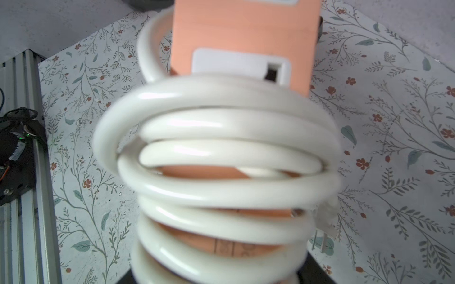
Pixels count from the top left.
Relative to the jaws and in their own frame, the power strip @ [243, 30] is 0.6 cm to the right, 9.5 cm up and 0.8 cm forward.
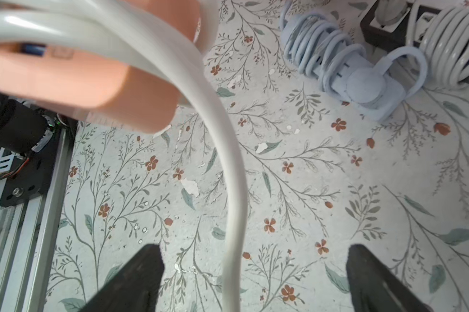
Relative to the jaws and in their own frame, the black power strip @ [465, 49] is 20.9 cm to the right, 4.1 cm up and 18.5 cm forward.
